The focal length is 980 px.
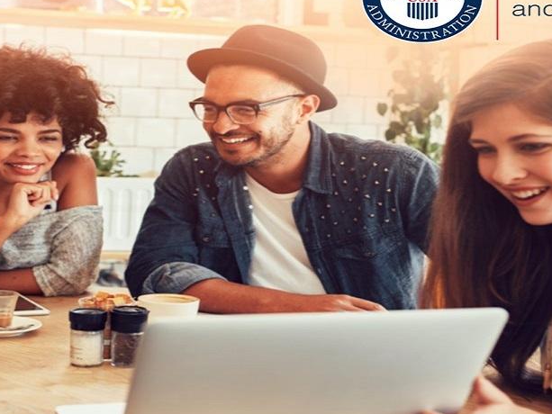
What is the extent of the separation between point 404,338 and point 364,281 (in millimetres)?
1436

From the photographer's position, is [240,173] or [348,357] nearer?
[348,357]

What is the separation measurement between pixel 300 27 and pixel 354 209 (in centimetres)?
172

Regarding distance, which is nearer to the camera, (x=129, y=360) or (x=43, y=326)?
(x=129, y=360)

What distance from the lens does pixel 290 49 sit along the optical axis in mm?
2579

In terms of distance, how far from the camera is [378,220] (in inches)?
101

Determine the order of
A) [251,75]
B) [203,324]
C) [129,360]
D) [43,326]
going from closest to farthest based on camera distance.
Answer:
[203,324] → [129,360] → [43,326] → [251,75]

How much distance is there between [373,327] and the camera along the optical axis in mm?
1098

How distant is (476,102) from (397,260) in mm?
977

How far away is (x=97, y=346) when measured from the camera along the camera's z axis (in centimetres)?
165

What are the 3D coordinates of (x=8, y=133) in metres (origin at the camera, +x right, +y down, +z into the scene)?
(-0.69, -0.19, 2.47)

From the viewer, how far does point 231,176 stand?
8.49 feet

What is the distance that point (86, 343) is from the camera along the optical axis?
5.36 feet

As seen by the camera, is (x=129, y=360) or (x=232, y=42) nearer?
(x=129, y=360)

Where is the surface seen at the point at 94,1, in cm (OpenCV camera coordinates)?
(-76, -86, 403)

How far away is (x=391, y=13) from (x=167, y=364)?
241 centimetres

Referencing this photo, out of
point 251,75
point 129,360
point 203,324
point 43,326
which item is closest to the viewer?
point 203,324

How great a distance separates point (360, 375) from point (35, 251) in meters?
1.52

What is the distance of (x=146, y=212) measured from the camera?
2.55 m

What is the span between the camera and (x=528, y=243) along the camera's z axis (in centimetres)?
179

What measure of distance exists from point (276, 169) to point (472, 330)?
4.89 feet

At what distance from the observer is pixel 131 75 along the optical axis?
13.8ft

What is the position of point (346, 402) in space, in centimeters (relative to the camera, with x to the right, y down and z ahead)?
(8, 23, 116)
